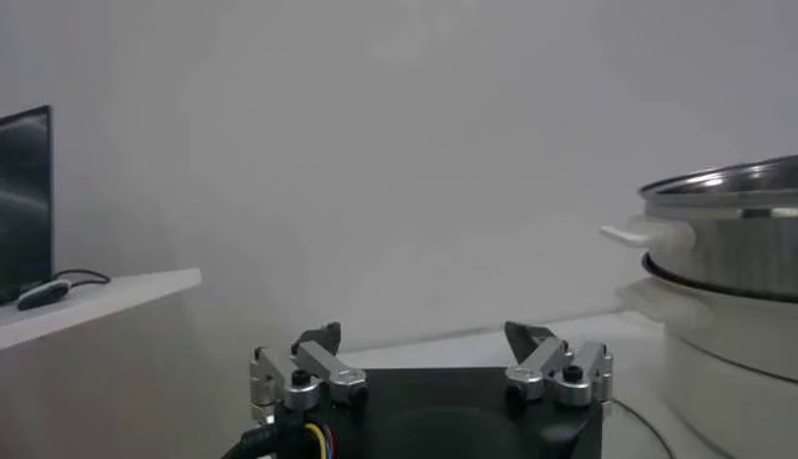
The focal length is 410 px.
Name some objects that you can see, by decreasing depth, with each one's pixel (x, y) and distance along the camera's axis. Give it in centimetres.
black monitor: [25, 137]; 53.8 cm
computer mouse: [51, 292]; 40.2 cm
white steamer pot: [747, 414]; 29.1 cm
white steamer pot: [757, 334]; 27.2 cm

